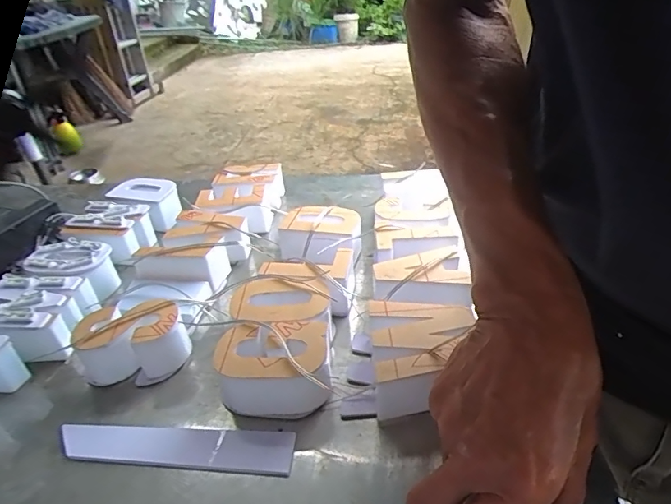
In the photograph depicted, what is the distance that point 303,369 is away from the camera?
32.6cm

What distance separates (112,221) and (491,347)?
0.455 m

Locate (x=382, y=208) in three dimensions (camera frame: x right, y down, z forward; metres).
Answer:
(0.052, -0.049, 0.520)

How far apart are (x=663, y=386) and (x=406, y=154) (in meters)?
2.504

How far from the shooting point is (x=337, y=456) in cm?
32.3

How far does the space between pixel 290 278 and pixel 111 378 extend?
0.559 ft

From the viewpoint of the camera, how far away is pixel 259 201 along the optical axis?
0.561 m

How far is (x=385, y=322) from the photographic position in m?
0.369

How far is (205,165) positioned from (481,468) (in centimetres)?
273.0

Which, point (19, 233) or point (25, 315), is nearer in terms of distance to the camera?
point (25, 315)

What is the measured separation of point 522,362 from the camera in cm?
23.2

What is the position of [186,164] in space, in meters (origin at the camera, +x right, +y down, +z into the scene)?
(-0.883, -0.523, 2.770)

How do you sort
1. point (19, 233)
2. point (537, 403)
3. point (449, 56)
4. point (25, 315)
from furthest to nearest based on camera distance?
point (19, 233), point (25, 315), point (449, 56), point (537, 403)

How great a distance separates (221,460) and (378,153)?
257.0 centimetres

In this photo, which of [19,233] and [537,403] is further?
[19,233]

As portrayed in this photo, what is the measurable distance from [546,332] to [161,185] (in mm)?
505

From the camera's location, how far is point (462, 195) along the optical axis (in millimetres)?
286

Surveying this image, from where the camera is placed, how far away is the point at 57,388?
40.0cm

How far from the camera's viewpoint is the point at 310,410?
0.356 metres

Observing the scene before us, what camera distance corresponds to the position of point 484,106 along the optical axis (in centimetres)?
29.6

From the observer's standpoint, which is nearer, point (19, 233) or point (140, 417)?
point (140, 417)

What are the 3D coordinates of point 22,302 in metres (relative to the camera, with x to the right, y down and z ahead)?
(-0.279, 0.045, 0.417)

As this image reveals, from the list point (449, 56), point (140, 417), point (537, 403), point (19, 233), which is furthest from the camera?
point (19, 233)
